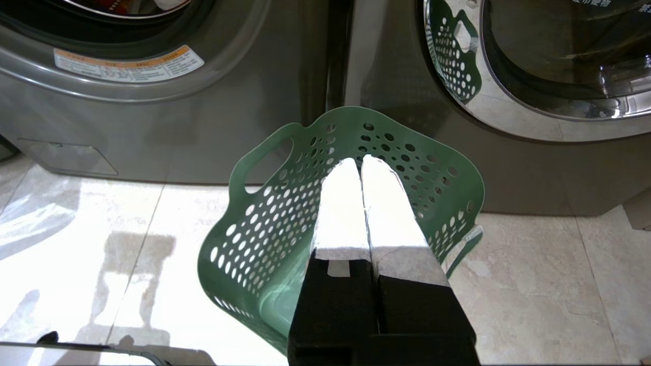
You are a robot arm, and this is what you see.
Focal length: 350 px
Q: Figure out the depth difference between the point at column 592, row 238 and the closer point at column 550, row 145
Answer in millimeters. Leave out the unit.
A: 214
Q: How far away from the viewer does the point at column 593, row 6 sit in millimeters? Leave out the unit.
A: 387
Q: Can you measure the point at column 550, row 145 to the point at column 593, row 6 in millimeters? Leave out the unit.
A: 254
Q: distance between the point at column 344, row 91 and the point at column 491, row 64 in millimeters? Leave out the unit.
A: 225
